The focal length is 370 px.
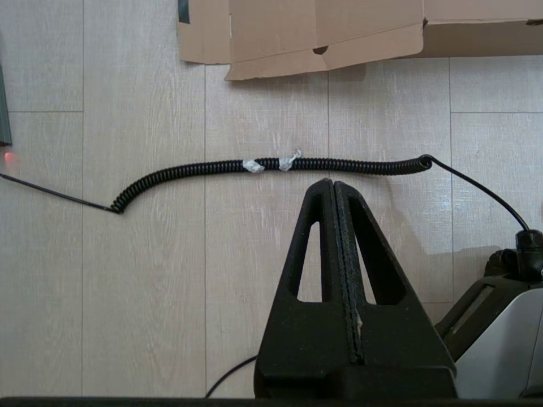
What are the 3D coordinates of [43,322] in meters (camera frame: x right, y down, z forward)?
(-0.384, 0.202, 0.644)

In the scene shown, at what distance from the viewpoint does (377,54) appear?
509 millimetres

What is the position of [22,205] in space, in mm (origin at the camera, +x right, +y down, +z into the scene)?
(-418, 3, 647)

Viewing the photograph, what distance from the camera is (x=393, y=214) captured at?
59.8 cm

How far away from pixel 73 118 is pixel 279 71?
1.171 ft

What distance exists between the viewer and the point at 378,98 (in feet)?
1.98

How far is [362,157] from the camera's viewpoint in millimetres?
604

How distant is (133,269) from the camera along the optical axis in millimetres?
631

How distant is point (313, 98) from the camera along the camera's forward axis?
0.61m

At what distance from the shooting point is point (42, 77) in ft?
2.12

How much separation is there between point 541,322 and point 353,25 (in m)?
0.45

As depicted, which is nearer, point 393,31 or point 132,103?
point 393,31

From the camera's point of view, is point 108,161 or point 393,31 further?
point 108,161

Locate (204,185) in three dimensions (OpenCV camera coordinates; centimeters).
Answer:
(-11.1, -3.0, 62.4)

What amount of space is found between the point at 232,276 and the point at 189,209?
0.13 meters

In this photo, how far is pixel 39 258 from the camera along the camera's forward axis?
645 mm

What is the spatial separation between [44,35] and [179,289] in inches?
19.01

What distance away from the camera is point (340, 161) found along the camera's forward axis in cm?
59.0

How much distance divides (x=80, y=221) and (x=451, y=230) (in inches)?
24.53

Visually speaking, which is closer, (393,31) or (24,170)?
(393,31)

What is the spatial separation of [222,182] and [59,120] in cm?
29.5
